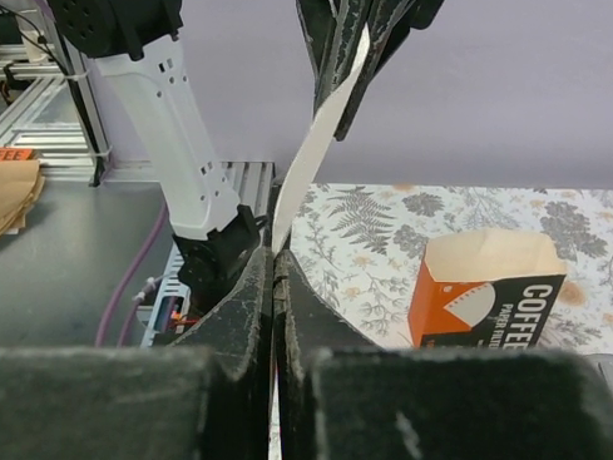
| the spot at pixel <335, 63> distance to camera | 0.160 m |
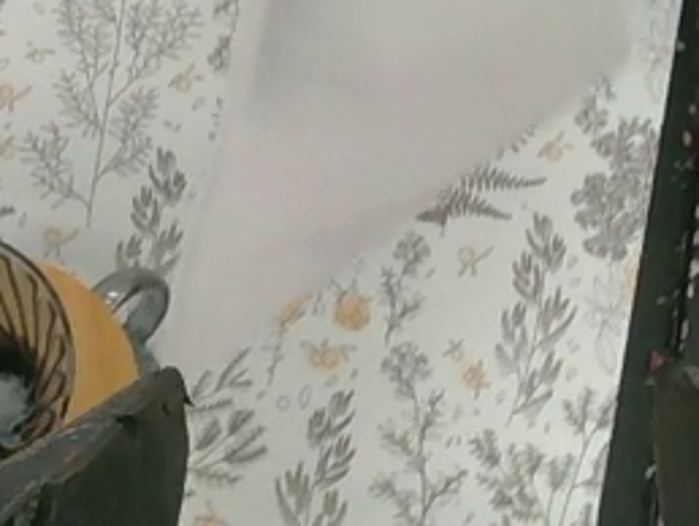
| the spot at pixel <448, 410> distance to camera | 0.526 m |
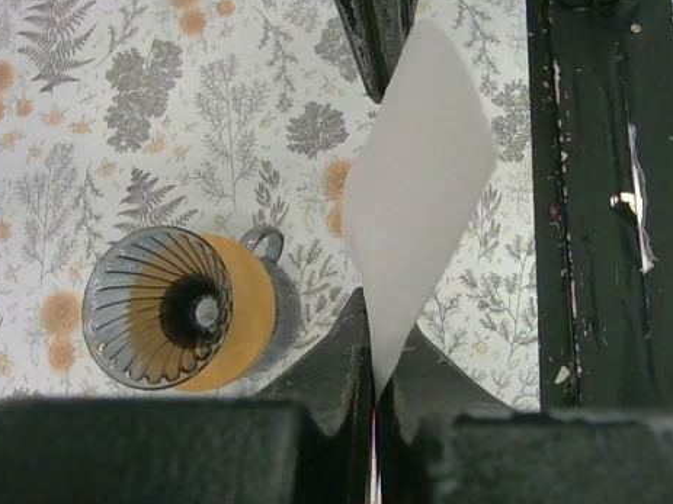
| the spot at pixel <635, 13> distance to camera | 0.498 m |
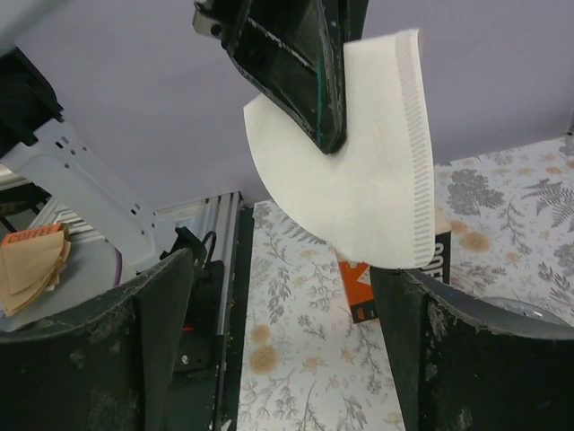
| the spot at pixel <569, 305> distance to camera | 0.421 m |
